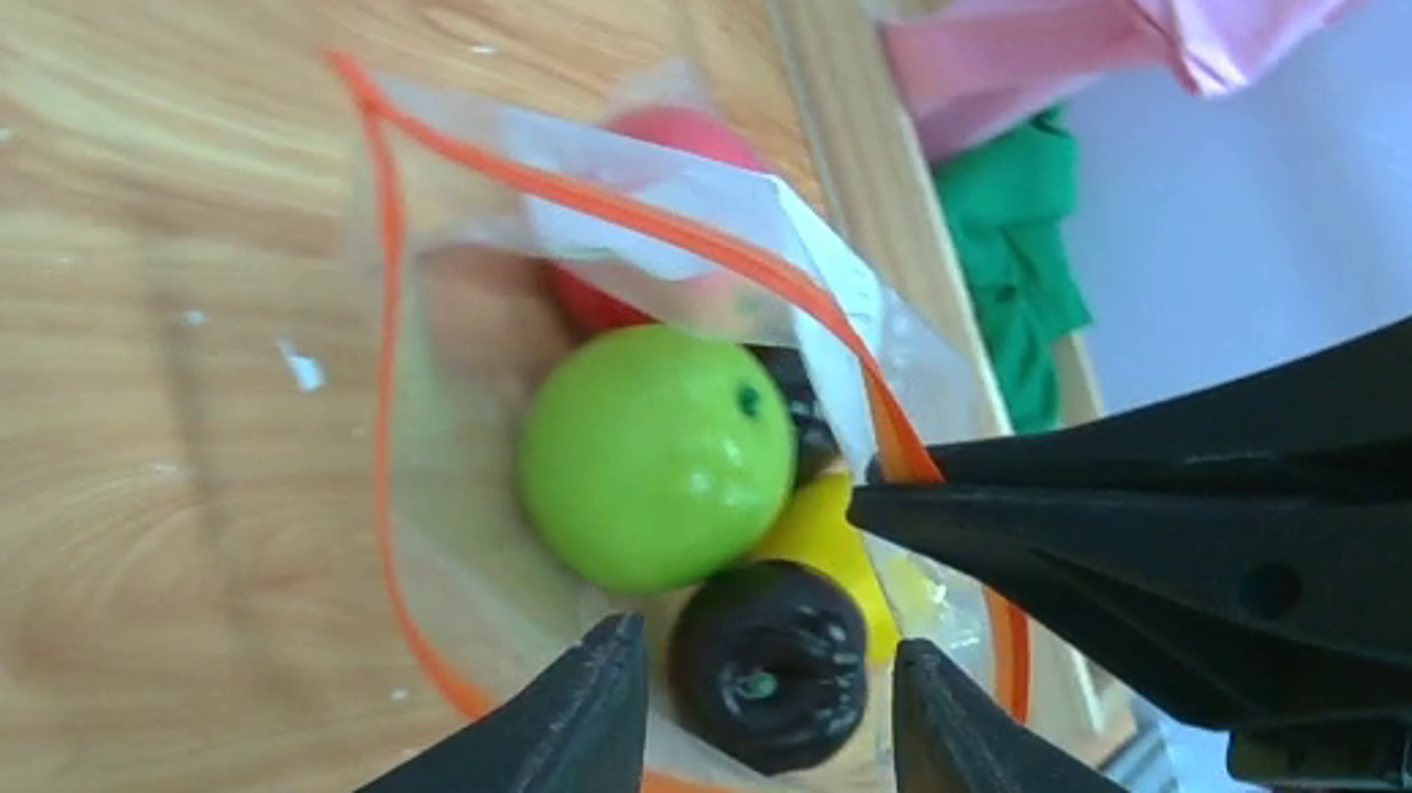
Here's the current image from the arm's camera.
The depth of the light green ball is 11.6 inches.
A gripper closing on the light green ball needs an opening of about 3.2 inches.
